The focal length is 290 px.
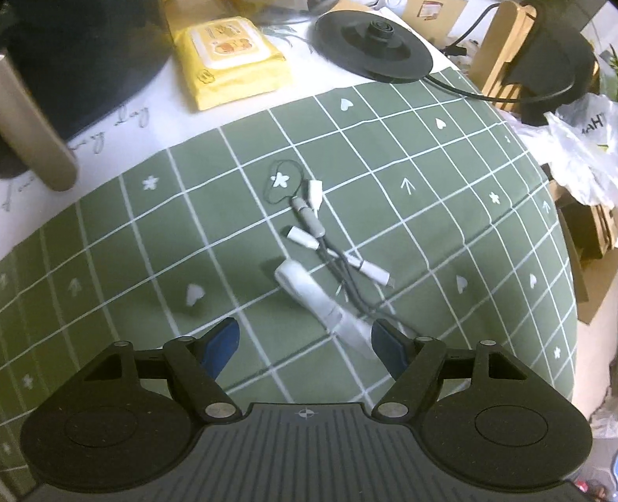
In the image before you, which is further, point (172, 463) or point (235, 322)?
point (235, 322)

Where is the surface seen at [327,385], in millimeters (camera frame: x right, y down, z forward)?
(13, 93, 188)

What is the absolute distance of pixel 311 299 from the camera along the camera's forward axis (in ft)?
0.655

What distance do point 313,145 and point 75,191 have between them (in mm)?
219

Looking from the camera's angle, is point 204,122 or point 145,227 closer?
point 145,227

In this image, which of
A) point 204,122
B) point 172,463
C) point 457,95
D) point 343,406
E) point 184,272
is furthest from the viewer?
point 457,95

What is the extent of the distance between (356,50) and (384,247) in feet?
0.739

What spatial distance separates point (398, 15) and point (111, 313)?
747mm

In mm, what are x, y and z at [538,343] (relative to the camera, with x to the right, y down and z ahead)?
(242, 96, 225)

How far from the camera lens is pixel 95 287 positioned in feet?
0.589

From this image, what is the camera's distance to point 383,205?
0.759 feet

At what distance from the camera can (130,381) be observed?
6.5 cm

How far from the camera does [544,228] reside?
263 millimetres

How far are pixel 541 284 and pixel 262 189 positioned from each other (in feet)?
0.996

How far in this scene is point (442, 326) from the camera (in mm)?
212

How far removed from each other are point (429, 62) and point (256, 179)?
0.269 metres

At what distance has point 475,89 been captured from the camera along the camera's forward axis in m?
0.309

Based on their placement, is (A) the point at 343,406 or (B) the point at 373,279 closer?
(A) the point at 343,406

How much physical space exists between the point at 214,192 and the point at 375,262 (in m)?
0.133

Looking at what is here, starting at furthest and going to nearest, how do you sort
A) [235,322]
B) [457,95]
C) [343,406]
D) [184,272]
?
[457,95]
[184,272]
[235,322]
[343,406]

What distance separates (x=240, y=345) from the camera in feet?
0.613

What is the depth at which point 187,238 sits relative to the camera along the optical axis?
0.201 m

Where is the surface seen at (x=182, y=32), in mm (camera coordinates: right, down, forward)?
(-131, -231, 220)
